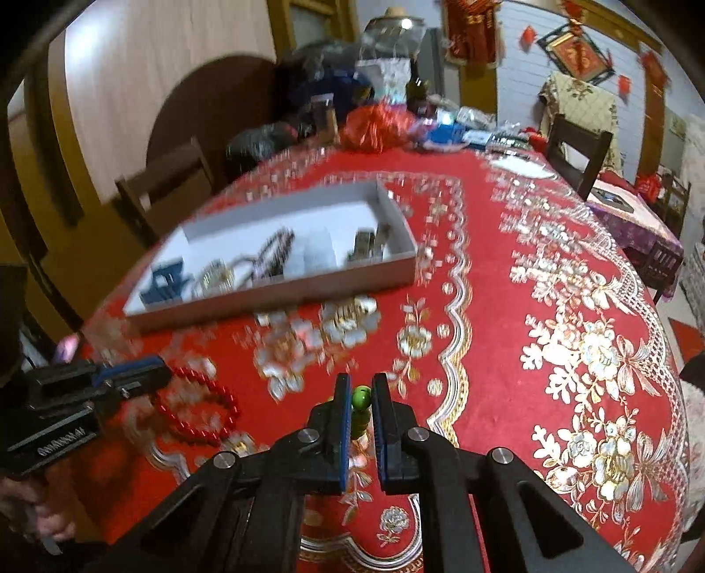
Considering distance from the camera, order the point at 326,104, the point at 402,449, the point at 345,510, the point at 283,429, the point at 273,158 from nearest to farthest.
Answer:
the point at 402,449
the point at 345,510
the point at 283,429
the point at 326,104
the point at 273,158

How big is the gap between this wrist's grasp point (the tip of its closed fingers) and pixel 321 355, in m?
0.09

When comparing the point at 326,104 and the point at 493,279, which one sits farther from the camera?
the point at 326,104

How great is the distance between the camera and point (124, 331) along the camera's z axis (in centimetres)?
26.9

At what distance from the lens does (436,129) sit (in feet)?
1.85

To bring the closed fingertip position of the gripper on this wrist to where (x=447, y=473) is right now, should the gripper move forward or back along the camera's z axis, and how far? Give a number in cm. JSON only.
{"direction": "back", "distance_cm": 7.3}

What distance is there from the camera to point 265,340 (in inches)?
9.05

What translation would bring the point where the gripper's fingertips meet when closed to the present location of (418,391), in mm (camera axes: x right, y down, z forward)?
(43, 18, 51)

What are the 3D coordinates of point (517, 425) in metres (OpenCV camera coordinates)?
(0.110, 0.076, 0.149)

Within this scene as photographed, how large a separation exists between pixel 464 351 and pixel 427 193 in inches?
12.18

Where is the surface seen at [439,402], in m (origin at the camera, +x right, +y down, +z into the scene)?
(0.057, 0.061, 0.172)

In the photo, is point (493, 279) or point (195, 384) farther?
point (493, 279)

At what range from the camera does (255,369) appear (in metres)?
0.21

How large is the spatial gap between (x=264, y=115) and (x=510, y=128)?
4.038ft

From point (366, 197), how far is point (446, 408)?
332mm

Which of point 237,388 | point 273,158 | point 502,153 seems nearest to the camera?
point 237,388

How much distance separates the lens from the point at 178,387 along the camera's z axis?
0.666 ft

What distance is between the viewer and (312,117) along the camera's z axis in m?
0.77

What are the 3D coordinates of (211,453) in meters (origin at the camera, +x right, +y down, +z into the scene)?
(-0.105, 0.103, 0.160)

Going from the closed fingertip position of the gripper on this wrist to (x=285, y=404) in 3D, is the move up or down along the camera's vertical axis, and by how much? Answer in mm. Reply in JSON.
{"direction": "down", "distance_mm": 30}

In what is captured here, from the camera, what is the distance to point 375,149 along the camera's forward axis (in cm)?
61.9

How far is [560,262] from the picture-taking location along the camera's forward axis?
0.26 meters

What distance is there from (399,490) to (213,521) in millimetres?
48

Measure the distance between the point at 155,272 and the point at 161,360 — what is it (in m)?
0.21

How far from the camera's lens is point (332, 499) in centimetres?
13.6

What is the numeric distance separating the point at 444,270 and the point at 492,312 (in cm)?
6.9
